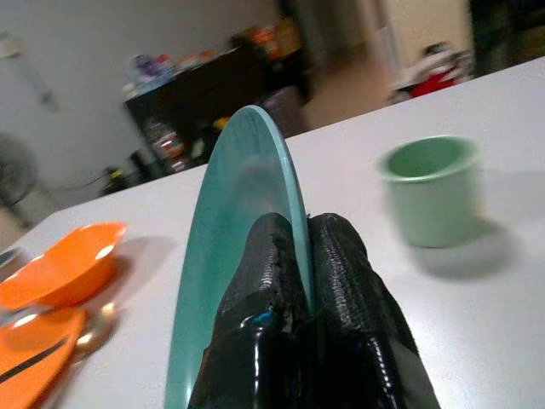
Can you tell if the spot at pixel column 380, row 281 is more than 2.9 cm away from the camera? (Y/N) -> Y
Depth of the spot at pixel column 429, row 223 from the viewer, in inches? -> 12.3 in
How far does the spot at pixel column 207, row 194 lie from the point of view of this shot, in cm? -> 22.3 cm
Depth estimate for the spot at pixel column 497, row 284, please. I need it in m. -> 0.265 m
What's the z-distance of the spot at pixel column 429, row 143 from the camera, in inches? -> 13.2 in
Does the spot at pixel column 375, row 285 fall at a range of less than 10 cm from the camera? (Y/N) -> Y
